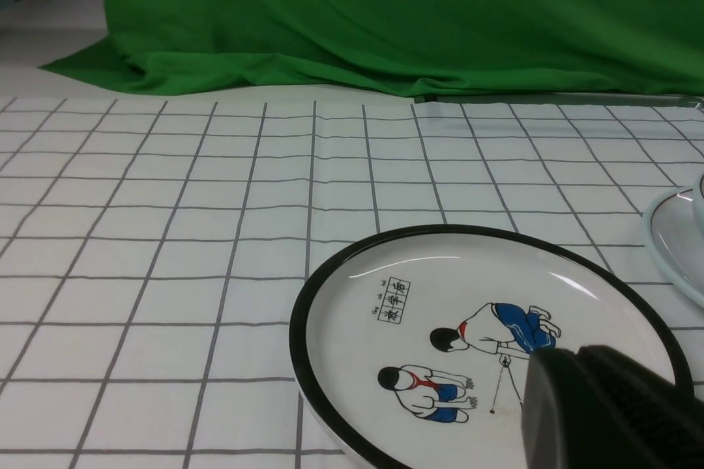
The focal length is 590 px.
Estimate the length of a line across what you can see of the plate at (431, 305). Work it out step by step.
Actual size ≈ 18.9 cm
Opposite edges: (290, 346), (678, 346)
Size in pixels = 678 − 290 = 388 px
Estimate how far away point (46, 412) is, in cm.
27.2
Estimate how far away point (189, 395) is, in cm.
28.2
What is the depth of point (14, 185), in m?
0.44
